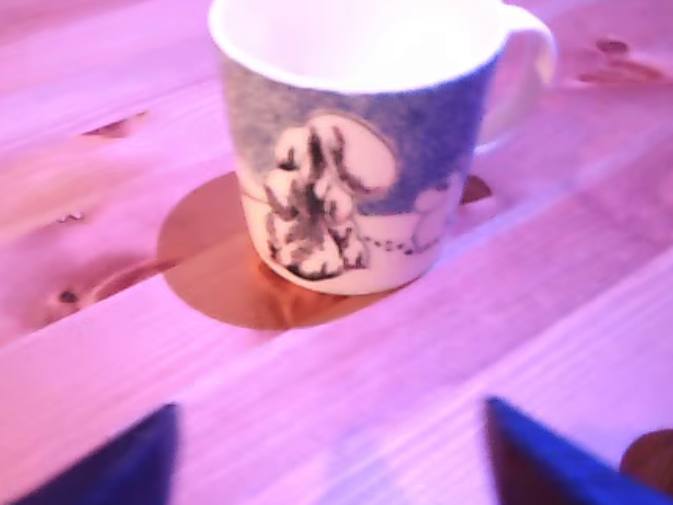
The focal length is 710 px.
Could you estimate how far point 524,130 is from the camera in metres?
0.301

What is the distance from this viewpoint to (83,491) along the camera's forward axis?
9.2 centimetres

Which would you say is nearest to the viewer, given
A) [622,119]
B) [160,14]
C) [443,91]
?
[443,91]

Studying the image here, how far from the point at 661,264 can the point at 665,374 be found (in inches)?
1.87

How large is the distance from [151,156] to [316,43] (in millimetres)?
86

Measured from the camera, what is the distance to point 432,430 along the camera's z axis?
0.645 ft

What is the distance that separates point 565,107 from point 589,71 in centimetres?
3.5

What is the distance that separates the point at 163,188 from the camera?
271 mm

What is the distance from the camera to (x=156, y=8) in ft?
1.246

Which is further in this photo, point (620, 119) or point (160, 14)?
point (160, 14)

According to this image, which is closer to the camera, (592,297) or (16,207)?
(592,297)

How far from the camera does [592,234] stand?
0.256 meters

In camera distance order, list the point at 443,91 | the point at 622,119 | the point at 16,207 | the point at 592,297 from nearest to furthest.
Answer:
the point at 443,91 < the point at 592,297 < the point at 16,207 < the point at 622,119

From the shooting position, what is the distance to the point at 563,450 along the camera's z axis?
104 mm

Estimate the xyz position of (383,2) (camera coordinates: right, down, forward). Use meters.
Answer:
(0.015, -0.082, 0.235)

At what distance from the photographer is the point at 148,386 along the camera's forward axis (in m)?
0.205

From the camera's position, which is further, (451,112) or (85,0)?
(85,0)

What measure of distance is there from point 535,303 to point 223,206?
11.6 cm

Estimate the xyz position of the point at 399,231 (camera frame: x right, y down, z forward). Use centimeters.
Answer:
(1.9, -0.6, 21.3)

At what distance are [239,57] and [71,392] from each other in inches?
4.21

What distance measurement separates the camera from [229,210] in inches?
10.32

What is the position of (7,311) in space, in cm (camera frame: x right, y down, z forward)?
(-10.6, 1.9, 22.4)

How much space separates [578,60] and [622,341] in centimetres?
17.2
